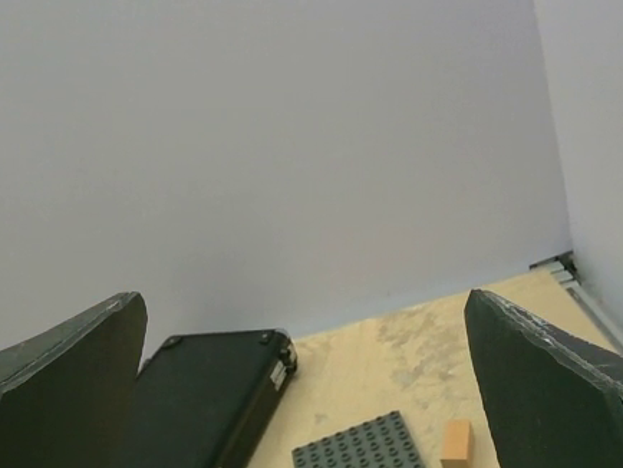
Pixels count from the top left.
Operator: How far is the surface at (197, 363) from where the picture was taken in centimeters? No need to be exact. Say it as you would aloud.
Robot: Seventy-four centimetres
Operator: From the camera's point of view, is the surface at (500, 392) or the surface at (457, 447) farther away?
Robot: The surface at (457, 447)
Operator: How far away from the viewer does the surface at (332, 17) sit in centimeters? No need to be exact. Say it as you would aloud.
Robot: Sixty-eight centimetres
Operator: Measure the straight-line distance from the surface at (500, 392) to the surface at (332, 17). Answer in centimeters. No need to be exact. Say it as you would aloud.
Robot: Sixty-four centimetres
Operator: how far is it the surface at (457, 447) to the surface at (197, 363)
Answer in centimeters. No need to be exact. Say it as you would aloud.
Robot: Thirty-six centimetres
